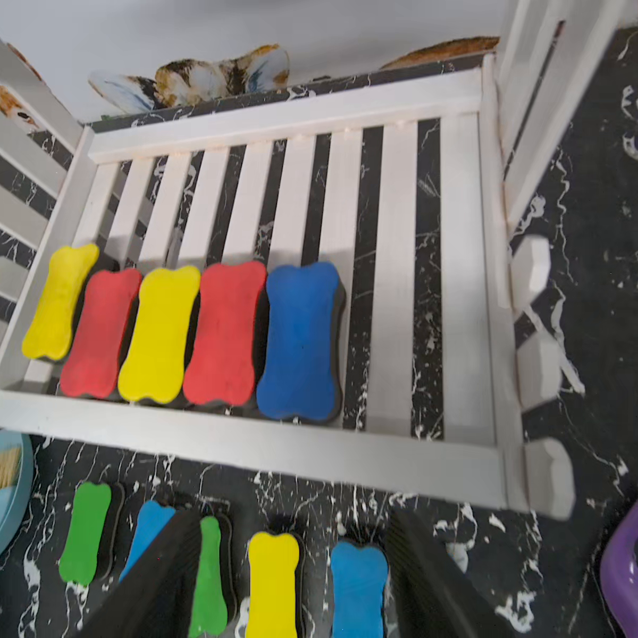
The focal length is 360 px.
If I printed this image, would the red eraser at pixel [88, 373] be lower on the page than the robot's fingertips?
No.
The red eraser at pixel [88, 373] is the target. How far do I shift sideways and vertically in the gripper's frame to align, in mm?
Shift 112mm to the left and 20mm down.
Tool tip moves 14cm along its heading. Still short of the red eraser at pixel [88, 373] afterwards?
No.
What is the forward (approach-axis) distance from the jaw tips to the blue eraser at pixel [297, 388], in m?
About 0.07m.
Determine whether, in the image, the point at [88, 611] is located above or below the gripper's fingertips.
The point at [88, 611] appears below the gripper's fingertips in the image.
